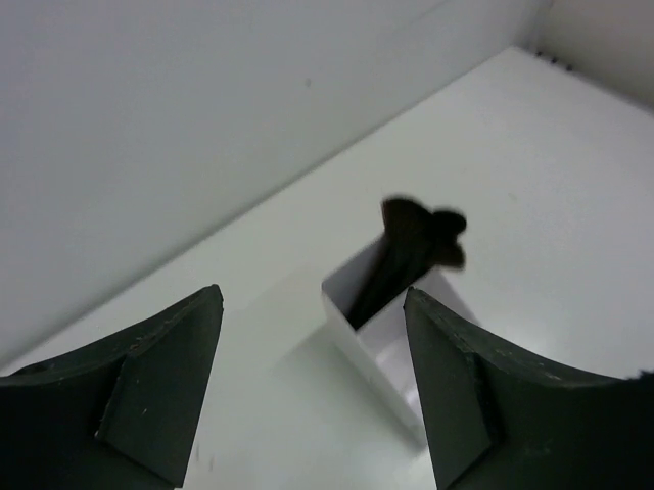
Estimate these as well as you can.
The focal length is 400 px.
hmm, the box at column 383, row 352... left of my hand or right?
Right.
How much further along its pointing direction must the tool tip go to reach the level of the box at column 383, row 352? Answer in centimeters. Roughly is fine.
10 cm.
